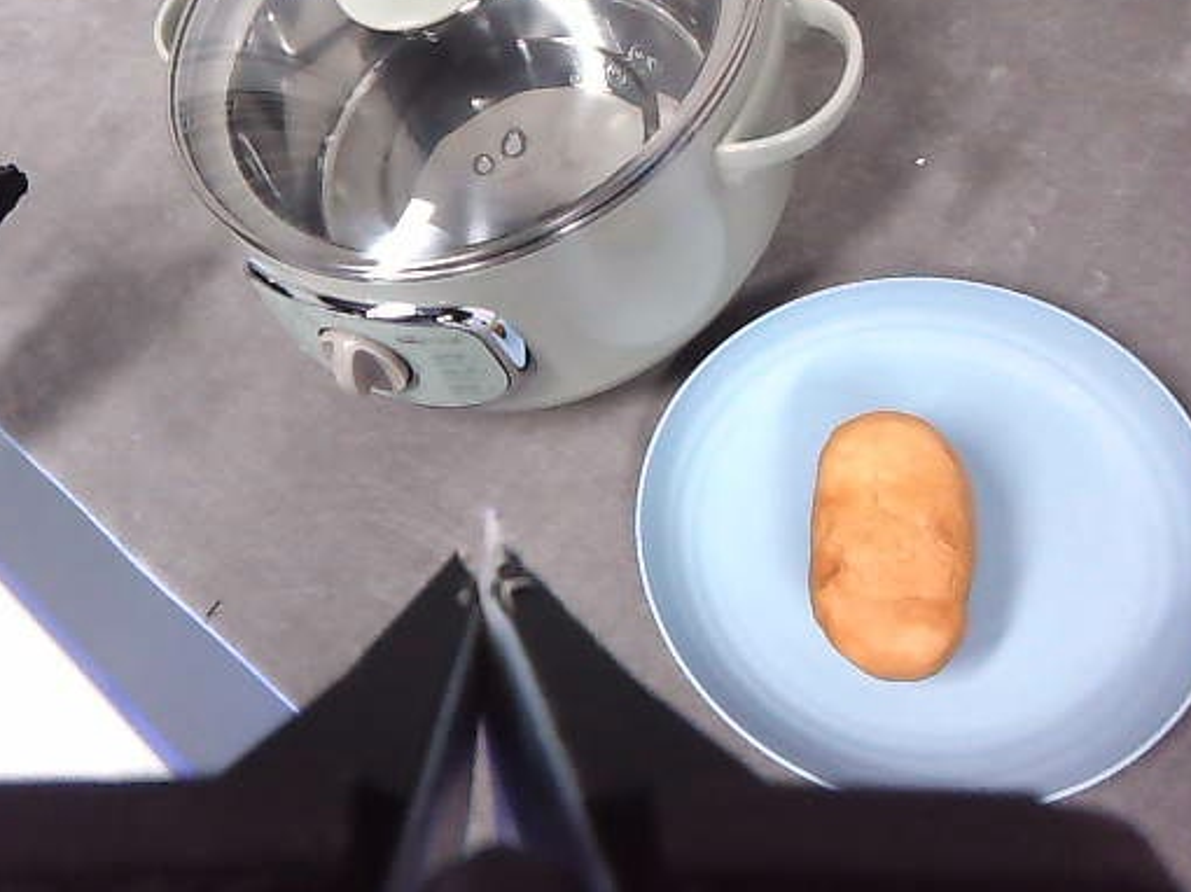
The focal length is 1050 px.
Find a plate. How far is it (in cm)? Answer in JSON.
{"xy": [1075, 447], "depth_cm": 39.2}
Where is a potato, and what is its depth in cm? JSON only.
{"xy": [895, 540], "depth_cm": 34.9}
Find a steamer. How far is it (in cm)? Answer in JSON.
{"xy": [655, 281], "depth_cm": 38.9}
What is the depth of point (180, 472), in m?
0.52
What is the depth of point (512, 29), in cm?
50.7
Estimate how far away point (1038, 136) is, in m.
0.46
